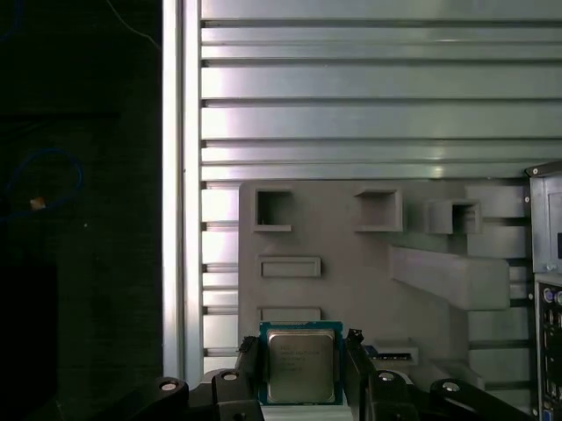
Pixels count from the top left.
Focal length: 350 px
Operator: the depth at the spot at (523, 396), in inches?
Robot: 13.3 in.
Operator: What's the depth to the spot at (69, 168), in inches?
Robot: 46.6 in.
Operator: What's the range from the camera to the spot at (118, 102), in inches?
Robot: 46.8 in.
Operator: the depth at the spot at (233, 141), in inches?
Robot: 13.4 in.
